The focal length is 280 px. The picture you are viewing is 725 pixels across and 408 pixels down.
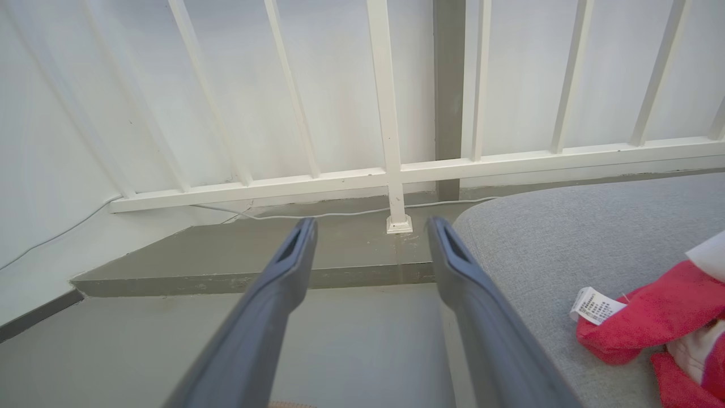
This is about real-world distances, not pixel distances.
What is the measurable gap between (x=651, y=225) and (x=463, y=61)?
22.61 inches

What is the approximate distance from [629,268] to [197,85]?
1027 mm

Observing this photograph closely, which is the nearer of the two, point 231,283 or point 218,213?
point 231,283

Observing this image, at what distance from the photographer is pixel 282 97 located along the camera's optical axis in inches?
32.93

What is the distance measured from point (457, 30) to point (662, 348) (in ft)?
2.33

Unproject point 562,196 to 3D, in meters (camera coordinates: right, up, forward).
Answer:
(0.260, 0.010, 0.356)

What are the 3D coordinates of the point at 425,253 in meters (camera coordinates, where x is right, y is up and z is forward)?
(0.155, -0.120, 0.675)

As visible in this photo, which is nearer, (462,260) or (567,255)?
(462,260)

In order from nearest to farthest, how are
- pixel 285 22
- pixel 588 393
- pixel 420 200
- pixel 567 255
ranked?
1. pixel 588 393
2. pixel 567 255
3. pixel 285 22
4. pixel 420 200

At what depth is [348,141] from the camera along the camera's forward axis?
0.90 metres

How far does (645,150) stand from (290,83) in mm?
796

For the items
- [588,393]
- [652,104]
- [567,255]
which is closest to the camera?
[588,393]

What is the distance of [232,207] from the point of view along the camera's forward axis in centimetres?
95.9

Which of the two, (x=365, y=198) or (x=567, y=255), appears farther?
(x=365, y=198)

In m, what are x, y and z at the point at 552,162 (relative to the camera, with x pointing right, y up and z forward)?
(0.435, 0.095, 0.626)

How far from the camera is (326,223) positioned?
2.793 feet

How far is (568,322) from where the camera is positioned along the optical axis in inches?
8.86

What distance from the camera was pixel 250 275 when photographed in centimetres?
71.2

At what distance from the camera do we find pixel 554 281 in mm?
257

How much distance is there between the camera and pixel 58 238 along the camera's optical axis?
0.73m

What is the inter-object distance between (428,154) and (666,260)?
702mm

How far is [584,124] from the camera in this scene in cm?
76.4

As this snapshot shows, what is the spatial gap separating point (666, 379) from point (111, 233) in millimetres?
1156
